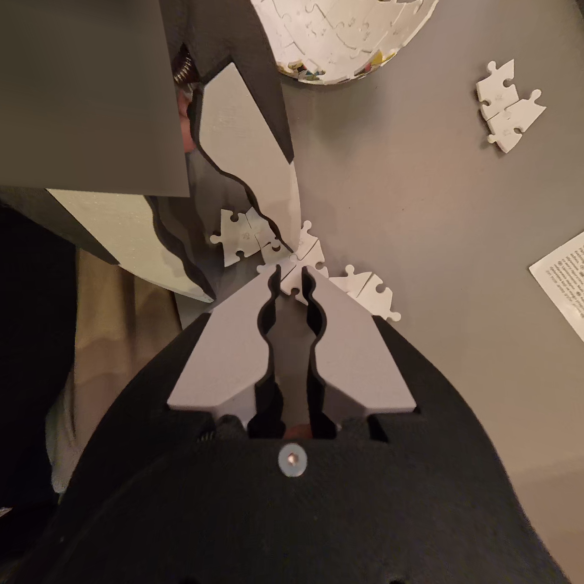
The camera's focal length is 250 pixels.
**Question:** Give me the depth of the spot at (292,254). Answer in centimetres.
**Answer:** Approx. 16.0 centimetres

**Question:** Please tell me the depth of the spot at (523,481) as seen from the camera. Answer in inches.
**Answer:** Approx. 5.6 inches

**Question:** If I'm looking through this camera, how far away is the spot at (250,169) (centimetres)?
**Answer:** Approx. 10.5 centimetres

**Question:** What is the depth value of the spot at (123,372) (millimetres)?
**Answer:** Approx. 161 millimetres

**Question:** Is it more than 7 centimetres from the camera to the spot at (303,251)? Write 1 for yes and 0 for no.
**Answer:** 1

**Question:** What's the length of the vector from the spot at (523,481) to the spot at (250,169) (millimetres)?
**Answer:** Approx. 227 millimetres

